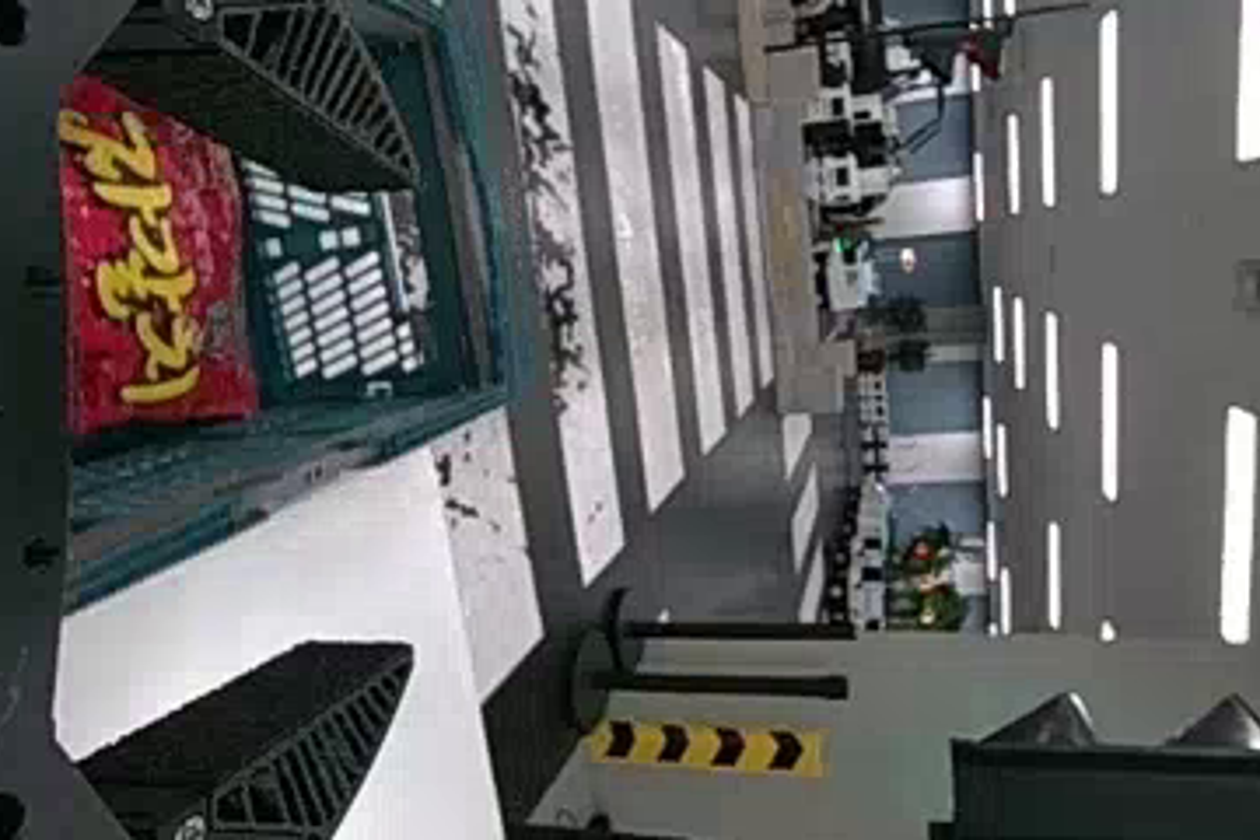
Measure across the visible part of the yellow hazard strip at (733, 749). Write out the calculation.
Real size ≈ 77.7 cm
Opposite edges: (589, 743), (823, 754)
Size in pixels = √((823 - 589)² + (754 - 743)²) = 234 px
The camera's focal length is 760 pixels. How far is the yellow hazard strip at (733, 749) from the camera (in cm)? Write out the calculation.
Depth = focal length · real size / size in pixels = 760 · 77.7 / 234 = 252.4 cm
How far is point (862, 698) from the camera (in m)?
2.612
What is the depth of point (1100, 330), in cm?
606.1
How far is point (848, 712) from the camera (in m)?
2.544
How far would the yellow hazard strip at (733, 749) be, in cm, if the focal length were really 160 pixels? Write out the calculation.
Depth = focal length · real size / size in pixels = 160 · 77.7 / 234 = 53.1 cm
